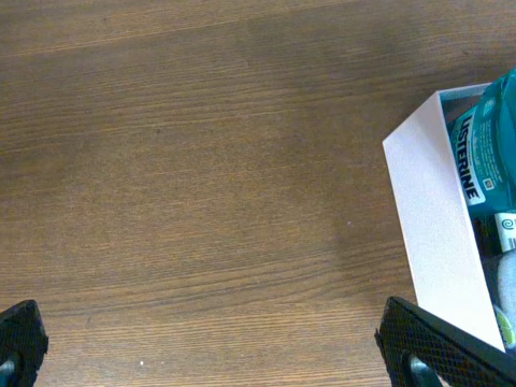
Input: sideways and vertical correction to aim the gripper at the bottle @ (504,133)? (in millimeters)
Output: right: 152 millimetres, then up: 21 millimetres
Input: gripper pushed 200 millimetres where it points... still short of the bottle @ (504,133)? (Y/N)
Output: N
